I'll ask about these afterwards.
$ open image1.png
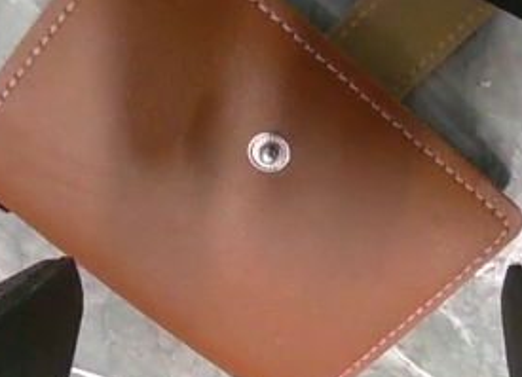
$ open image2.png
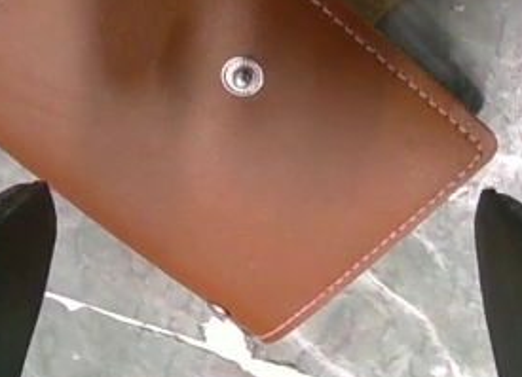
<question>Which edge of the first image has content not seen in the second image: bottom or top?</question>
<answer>Top</answer>
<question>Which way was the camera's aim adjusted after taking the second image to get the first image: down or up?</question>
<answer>Up</answer>
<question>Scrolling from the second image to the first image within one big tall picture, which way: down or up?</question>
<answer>Up</answer>
